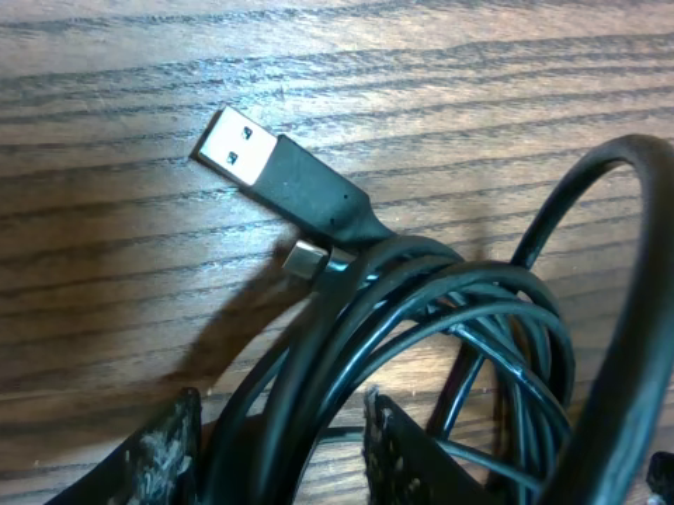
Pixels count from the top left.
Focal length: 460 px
To point my fingers straight at the USB plug located at (284, 177), up or down in my image? up
